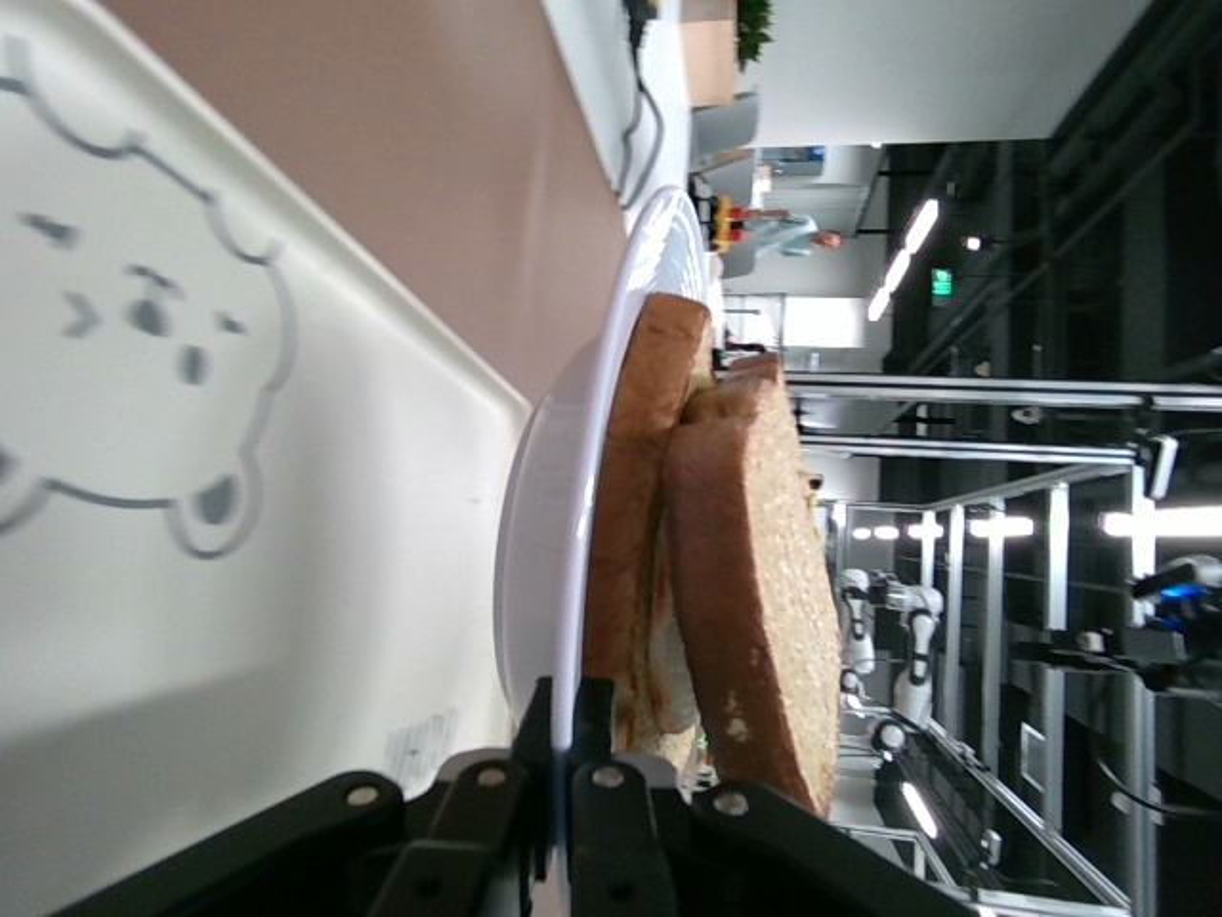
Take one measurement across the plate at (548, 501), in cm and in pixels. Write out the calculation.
Real size ≈ 14.2 cm
Edge pixels: (510, 706), (668, 187)
Size in the image = √((668 − 510)² + (706 − 187)²) = 543 px
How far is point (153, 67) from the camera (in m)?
0.168
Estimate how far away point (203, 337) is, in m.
0.202
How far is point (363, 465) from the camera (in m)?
0.288
